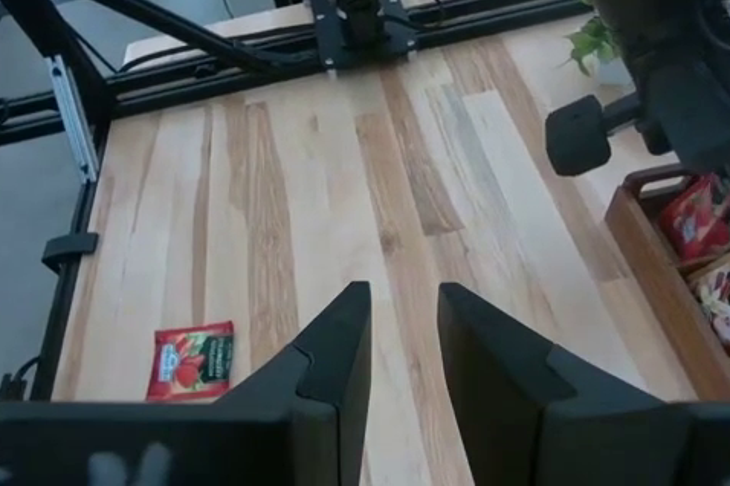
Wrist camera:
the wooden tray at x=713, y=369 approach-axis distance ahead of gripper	18.8 cm
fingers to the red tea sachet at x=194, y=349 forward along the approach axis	27.5 cm
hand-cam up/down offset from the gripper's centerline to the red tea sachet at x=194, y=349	down by 21.2 cm
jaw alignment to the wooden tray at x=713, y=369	right by 23.7 cm / down by 16.6 cm
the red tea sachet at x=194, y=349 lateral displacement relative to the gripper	left by 15.7 cm
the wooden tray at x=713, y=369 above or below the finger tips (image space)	below
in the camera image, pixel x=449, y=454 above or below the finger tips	below
